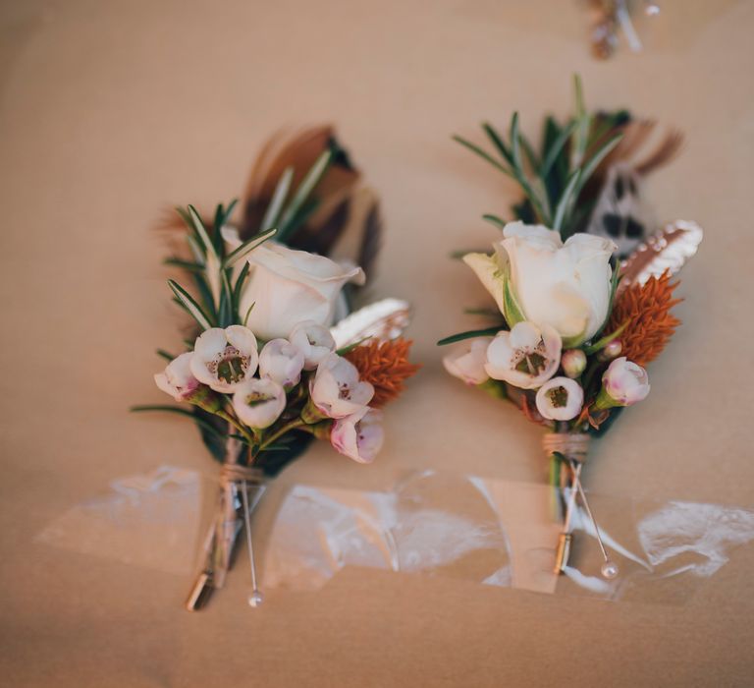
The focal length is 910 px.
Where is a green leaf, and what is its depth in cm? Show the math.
Position in the image: (178, 413)
Edges: (132, 406), (224, 435)
Size in pixels = sqrt((224 - 132)**2 + (435 - 406)**2) = 96 px
Actual size ~ 2.2 cm
Distance from the camera = focal length * actual size / size in pixels = 910 * 2.2 / 96 = 20.9 cm
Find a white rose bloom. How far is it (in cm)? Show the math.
Position in the image: (550, 277)
Edges: (469, 254), (609, 303)
Size in pixels = sqrt((609 - 469)**2 + (303 - 254)**2) = 148 px
Actual size ~ 3.1 cm
Distance from the camera = focal length * actual size / size in pixels = 910 * 3.1 / 148 = 19.1 cm
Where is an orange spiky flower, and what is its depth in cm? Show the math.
Position in the image: (645, 318)
Edges: (633, 361), (664, 272)
Size in pixels = sqrt((664 - 633)**2 + (361 - 272)**2) = 94 px
Actual size ~ 2.0 cm
Distance from the camera = focal length * actual size / size in pixels = 910 * 2.0 / 94 = 19.4 cm
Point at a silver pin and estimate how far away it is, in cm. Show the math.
Position in the image: (250, 546)
Edges: (243, 481), (256, 605)
Size in pixels = sqrt((256 - 243)**2 + (605 - 481)**2) = 125 px
Actual size ~ 2.7 cm
Distance from the camera = focal length * actual size / size in pixels = 910 * 2.7 / 125 = 19.7 cm
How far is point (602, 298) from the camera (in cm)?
19.1
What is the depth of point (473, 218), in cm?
23.5
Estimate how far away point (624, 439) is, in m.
0.21
